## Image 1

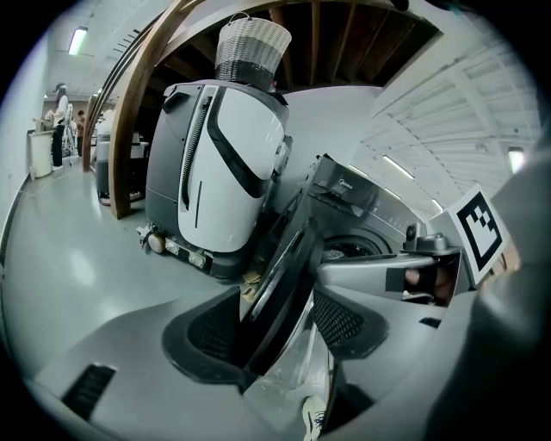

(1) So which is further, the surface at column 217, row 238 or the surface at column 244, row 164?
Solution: surface at column 217, row 238
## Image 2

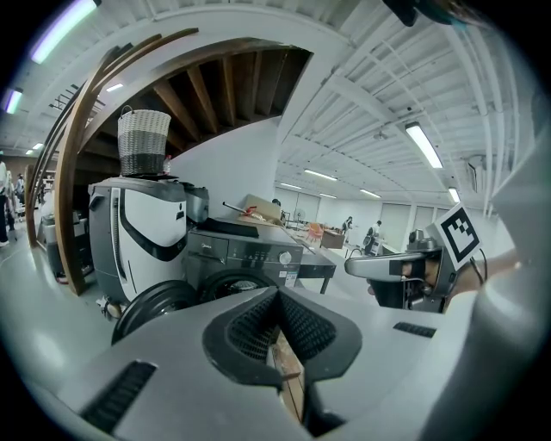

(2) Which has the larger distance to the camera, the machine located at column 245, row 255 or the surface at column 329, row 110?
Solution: surface at column 329, row 110
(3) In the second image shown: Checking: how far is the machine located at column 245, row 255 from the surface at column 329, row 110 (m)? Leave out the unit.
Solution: 2.297
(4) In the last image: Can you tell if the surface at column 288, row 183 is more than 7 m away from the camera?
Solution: No.
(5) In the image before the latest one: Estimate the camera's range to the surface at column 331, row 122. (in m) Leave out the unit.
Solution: 1.410
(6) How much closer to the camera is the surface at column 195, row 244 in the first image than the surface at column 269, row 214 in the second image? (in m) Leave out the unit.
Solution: 1.324
